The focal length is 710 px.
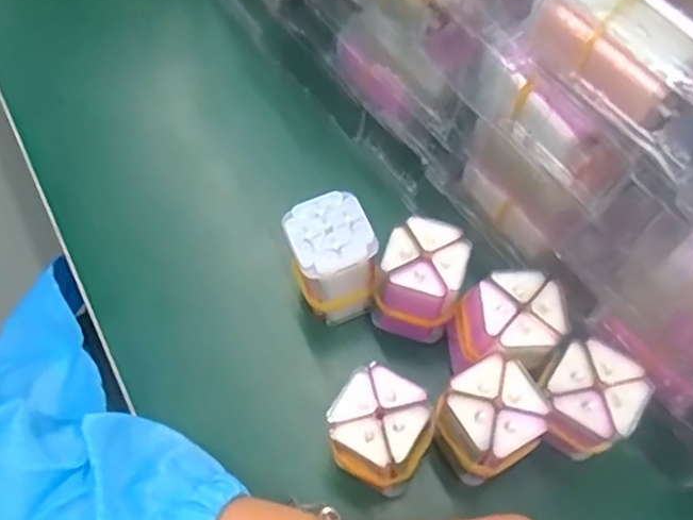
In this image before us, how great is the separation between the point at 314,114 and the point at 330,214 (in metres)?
0.110

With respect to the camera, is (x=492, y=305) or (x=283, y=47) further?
(x=283, y=47)

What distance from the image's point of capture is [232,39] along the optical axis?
422mm

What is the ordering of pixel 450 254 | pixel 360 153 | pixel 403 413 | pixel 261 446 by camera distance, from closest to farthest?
1. pixel 403 413
2. pixel 450 254
3. pixel 261 446
4. pixel 360 153

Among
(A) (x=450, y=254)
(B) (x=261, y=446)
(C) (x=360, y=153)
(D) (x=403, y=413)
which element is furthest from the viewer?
(C) (x=360, y=153)

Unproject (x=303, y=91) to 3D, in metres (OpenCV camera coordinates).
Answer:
(-0.024, -0.094, 0.399)

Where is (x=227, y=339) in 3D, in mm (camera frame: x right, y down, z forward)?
(-57, 38, 341)

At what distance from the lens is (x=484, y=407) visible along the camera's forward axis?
265 mm

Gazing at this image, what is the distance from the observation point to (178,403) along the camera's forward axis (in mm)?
330

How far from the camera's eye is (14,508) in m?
0.248

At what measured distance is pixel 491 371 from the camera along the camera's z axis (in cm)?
27.2

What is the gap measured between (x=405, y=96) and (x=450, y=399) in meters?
0.152

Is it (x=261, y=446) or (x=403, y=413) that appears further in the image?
(x=261, y=446)

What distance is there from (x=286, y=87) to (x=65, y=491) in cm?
24.3

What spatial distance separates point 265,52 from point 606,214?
0.713ft

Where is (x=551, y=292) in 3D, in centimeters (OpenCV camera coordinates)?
(8.2, 1.3, 28.7)

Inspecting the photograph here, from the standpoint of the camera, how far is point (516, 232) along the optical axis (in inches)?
13.73

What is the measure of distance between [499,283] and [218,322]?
13.8 cm

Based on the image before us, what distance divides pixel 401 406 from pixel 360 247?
0.068 meters

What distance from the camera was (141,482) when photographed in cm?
26.1

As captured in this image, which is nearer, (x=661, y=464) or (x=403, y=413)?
(x=403, y=413)

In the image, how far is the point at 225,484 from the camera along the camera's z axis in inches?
10.81

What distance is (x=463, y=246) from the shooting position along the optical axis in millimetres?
296
